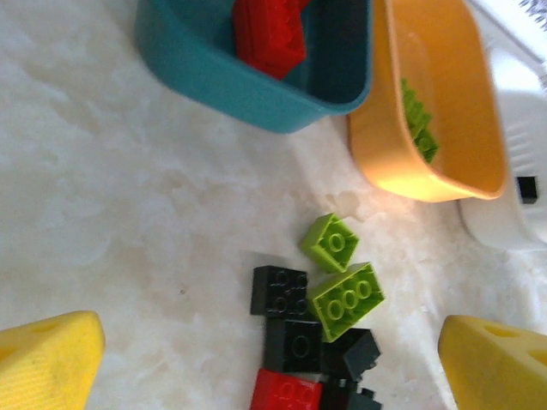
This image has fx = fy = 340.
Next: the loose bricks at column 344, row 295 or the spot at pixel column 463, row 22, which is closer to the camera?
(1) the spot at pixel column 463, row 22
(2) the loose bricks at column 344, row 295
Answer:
(2) the loose bricks at column 344, row 295
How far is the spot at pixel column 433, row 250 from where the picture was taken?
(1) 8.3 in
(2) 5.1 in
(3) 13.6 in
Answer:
(3) 13.6 in
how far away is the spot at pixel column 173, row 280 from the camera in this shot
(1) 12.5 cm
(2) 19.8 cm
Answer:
(2) 19.8 cm
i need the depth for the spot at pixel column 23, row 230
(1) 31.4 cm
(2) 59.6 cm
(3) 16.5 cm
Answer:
(3) 16.5 cm
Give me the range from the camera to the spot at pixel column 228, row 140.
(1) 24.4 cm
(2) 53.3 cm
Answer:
(1) 24.4 cm
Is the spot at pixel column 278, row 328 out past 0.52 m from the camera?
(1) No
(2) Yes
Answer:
(1) No
